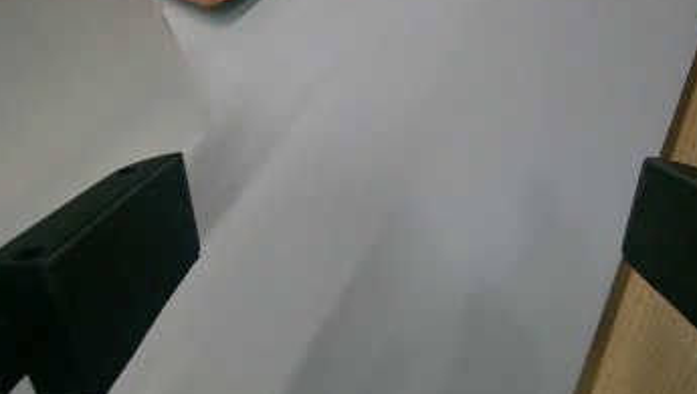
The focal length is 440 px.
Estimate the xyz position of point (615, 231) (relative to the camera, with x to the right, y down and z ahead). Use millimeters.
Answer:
(83, 11, 130)

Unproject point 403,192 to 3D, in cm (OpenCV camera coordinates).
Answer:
(2.0, -0.2, 15.5)

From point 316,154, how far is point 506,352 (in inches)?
3.85

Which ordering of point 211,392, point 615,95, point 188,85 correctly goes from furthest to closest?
point 188,85 > point 615,95 > point 211,392

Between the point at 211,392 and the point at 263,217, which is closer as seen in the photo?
the point at 211,392

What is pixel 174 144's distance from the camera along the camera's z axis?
0.610 feet

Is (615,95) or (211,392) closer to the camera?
(211,392)

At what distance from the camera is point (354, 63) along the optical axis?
0.195 meters

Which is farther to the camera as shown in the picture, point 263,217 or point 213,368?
point 263,217

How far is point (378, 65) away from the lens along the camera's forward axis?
192 millimetres

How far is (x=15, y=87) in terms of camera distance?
4.99 inches

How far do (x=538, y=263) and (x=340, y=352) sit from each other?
0.066m

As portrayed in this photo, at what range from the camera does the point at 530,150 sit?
0.152 m

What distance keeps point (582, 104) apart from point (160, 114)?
0.161 meters

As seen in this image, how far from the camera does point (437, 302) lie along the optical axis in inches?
5.22

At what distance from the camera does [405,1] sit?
211mm

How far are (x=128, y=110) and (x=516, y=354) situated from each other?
15.1 cm

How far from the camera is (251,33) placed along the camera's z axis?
0.731 feet

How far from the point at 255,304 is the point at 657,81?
0.545ft

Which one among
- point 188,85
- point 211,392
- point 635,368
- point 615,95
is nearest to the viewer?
point 635,368

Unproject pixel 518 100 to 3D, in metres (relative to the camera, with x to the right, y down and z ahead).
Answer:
(0.066, -0.038, 0.165)

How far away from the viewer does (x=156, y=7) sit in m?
0.154

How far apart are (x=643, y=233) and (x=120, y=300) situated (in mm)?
94
